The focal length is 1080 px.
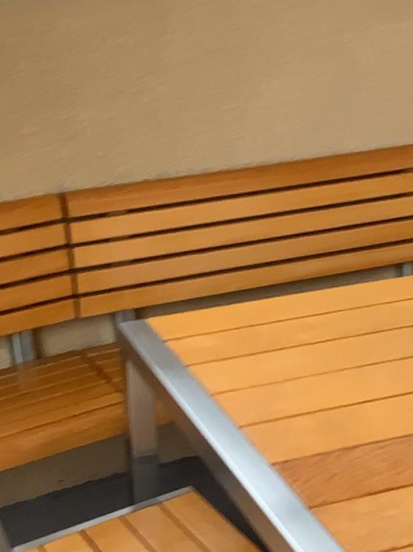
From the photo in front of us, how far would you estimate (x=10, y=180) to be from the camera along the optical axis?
252cm

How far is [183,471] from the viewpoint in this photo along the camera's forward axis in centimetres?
257

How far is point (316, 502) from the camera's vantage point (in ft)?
4.32

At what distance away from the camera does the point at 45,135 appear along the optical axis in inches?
99.4

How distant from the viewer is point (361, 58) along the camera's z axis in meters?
2.78

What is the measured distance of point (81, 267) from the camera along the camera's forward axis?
2.57m

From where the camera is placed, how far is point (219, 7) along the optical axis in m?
2.60

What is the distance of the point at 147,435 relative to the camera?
76.0 inches

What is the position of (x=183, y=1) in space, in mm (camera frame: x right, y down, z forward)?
(-55, -655, 2567)

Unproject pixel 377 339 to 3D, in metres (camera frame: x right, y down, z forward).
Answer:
(0.28, 0.10, 1.80)

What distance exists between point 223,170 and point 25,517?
0.98 m

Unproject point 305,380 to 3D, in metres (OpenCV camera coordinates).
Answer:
(0.15, 0.16, 1.64)

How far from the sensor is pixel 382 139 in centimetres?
288
